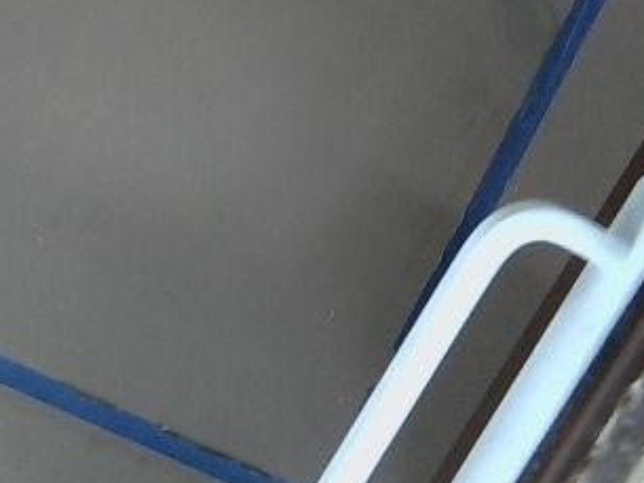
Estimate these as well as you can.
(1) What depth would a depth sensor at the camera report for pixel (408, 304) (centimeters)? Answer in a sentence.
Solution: Its depth is about 37.6 centimetres.
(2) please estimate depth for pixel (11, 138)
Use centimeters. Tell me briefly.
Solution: About 34.8 centimetres.
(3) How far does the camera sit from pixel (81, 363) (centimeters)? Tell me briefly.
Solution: Roughly 37.2 centimetres.
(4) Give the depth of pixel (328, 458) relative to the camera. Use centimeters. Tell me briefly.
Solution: Close to 39.0 centimetres.
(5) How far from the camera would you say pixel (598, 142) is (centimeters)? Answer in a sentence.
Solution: The camera is 36.5 centimetres from pixel (598, 142).
